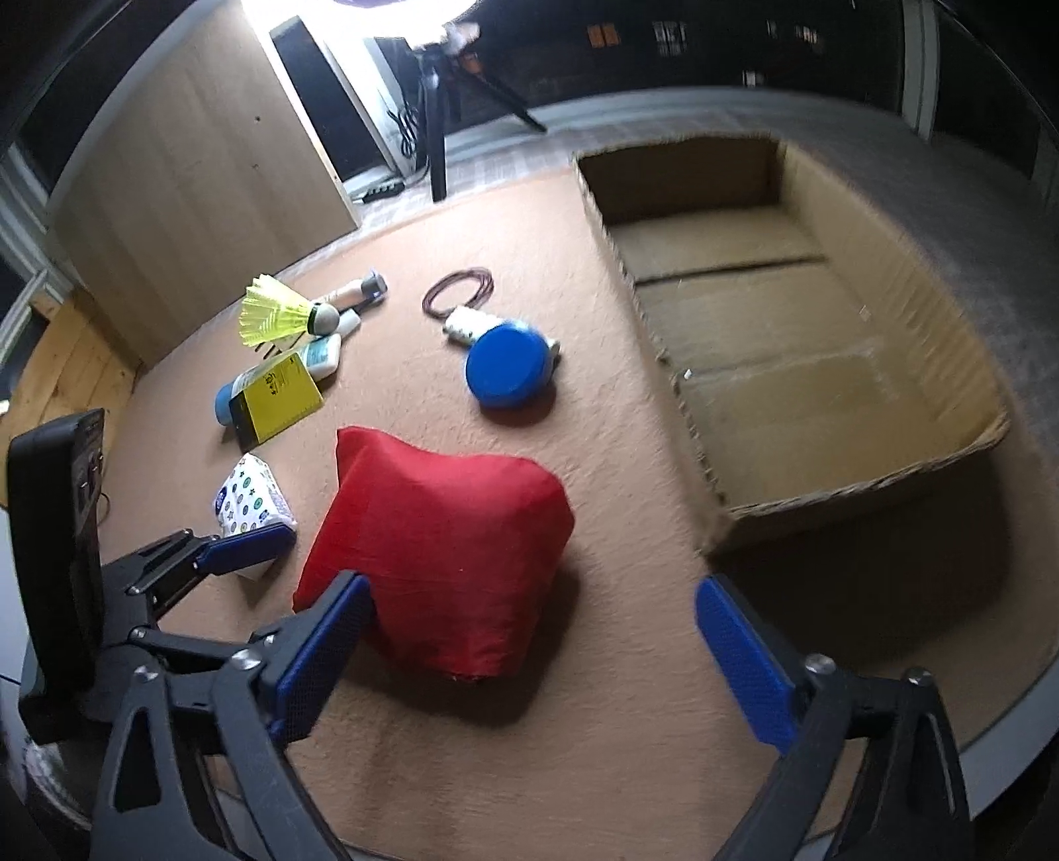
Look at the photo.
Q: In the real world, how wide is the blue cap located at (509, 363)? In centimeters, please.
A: 5.0 cm
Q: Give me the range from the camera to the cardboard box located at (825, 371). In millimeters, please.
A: 181 mm
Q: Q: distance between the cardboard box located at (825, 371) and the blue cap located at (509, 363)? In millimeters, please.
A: 180 mm
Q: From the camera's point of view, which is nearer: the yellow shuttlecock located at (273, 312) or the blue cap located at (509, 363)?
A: the blue cap
